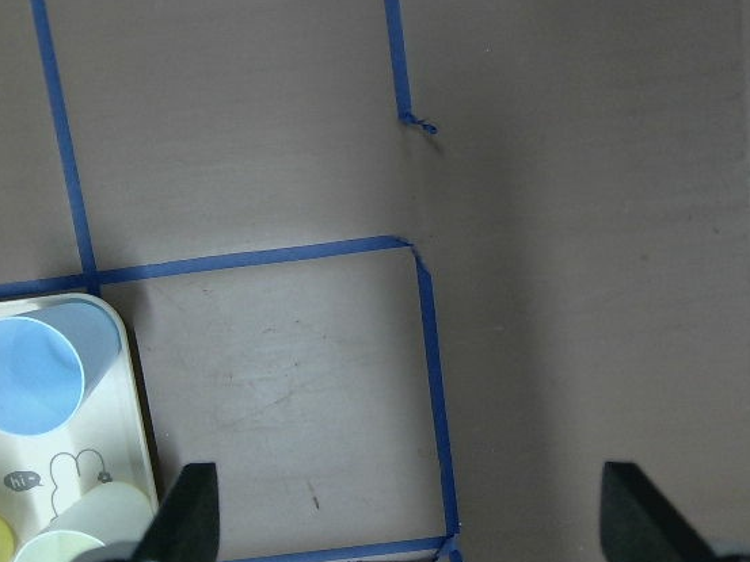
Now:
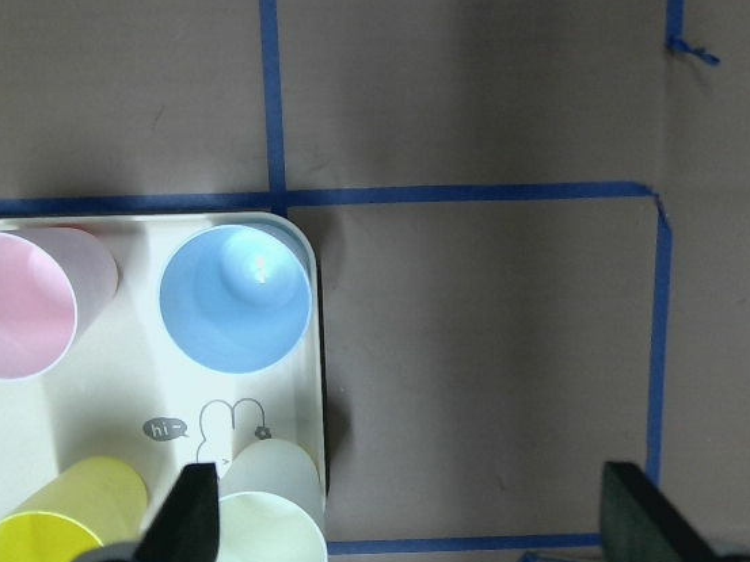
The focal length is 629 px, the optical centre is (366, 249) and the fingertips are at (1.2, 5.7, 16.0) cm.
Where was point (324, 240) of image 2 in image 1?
[135, 310]
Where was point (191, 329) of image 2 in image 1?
[3, 400]
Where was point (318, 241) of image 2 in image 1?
[130, 312]
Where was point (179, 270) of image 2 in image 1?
out of view
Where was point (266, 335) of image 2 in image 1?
[74, 397]
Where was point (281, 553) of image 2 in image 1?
out of view
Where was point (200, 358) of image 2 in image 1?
[5, 424]
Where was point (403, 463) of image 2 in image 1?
[229, 493]
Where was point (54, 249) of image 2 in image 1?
out of view
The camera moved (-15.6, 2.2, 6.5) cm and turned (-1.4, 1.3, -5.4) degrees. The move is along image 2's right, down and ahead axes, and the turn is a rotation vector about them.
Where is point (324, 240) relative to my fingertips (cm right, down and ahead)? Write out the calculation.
Match in image 1: (135, 310)
Lens distortion: small
Without the rotation = (135, 310) rotated by (1.4, -1.3, 5.4) degrees = (115, 272)
Disparity in x = 115 - 324 = -209 px
Pixels from centre = 115 - 366 = -251 px
Depth = (focal length × move right - pixels from centre × move ahead) / disparity = (629 × (-15.6) - (-251) × 6.5) / (-209) = (-9812.4 - (-1631.5)) / (-209) = -8180.9 / (-209) = 39.1 cm
Right of the camera = (x - centre x) × depth / focal length = (324 - 366) × 39.1 / 629 = -2.6 cm
Down from the camera = (y - centre y) × depth / focal length = (240 - 249) × 39.1 / 629 = -0.6 cm
Offset = (right, down, depth) - fingertips = (-2.6, -0.6, 39.1) - (1.2, 5.7, 16.0) = (-3.8, -6.3, 23.1) cm
Between the fingers? no
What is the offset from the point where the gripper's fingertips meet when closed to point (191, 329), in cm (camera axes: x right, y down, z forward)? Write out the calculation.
Match in image 1: (3, 400)
Lens distortion: small
Without the rotation = (3, 400) rotated by (1.4, -1.3, 5.4) degrees = (-26, 350)
Disparity in x = -26 - 191 = -217 px
Pixels from centre = -26 - 366 = -392 px
Depth = (focal length × move right - pixels from centre × move ahead) / disparity = (629 × (-15.6) - (-392) × 6.5) / (-217) = (-9812.4 - (-2548)) / (-217) = -7264.4 / (-217) = 33.5 cm
Right of the camera = (x - centre x) × depth / focal length = (191 - 366) × 33.5 / 629 = -9.3 cm
Down from the camera = (y - centre y) × depth / focal length = (329 - 249) × 33.5 / 629 = 4.3 cm
Offset = (right, down, depth) - fingertips = (-9.3, 4.3, 33.5) - (1.2, 5.7, 16.0) = (-10.5, -1.4, 17.5) cm
Between the fingers? no
